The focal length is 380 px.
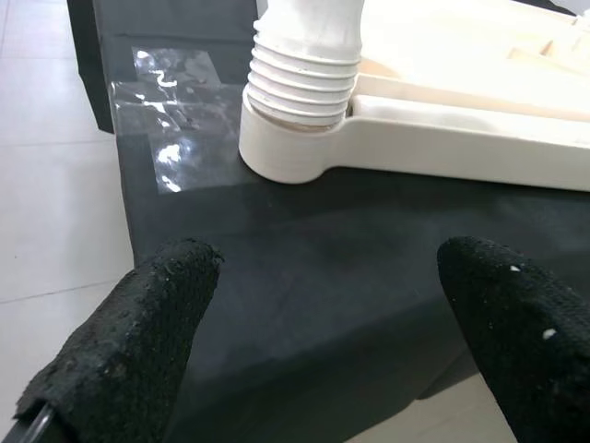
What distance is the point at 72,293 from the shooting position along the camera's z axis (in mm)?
875

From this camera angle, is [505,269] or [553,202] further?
[553,202]

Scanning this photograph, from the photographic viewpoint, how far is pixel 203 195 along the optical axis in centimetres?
18.5

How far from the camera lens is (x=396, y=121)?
0.643 feet

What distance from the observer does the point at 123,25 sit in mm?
274

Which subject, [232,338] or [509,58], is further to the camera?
[509,58]

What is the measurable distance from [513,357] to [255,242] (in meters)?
0.122

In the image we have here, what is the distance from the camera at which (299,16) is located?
0.150 metres

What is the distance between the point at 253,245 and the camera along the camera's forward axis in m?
0.173

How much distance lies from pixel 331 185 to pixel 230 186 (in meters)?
0.056

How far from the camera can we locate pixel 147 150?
19.8 centimetres

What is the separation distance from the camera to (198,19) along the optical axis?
30.4 cm

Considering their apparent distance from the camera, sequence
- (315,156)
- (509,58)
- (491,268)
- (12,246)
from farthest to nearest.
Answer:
1. (12,246)
2. (509,58)
3. (315,156)
4. (491,268)

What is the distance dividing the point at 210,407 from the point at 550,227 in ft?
0.738

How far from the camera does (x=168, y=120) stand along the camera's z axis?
217 millimetres

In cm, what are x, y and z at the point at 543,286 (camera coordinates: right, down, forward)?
(4.5, 1.2, 6.9)

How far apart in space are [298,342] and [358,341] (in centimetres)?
2.6

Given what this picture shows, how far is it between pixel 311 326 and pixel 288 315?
0.034 ft

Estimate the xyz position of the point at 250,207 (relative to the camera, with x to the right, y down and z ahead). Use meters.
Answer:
(-0.024, -0.007, 0.187)

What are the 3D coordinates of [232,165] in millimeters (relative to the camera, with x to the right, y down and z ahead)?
(-35, -30, 203)

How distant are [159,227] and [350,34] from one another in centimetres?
11.7

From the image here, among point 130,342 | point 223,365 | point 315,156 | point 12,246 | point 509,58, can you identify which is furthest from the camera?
point 12,246

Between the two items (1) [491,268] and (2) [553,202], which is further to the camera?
(2) [553,202]
